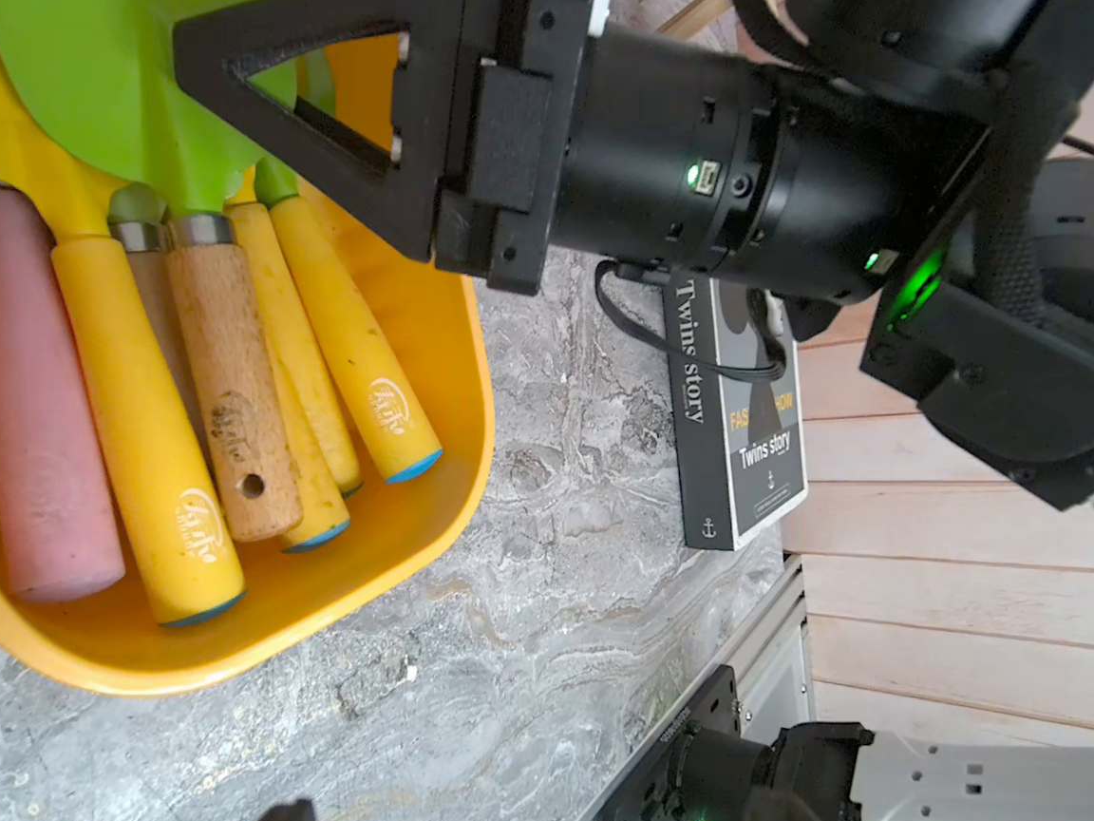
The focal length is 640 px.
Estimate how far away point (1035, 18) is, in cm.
12.4
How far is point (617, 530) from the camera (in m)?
0.428
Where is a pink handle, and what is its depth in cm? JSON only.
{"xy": [64, 552], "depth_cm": 15.5}
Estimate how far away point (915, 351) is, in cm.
16.1
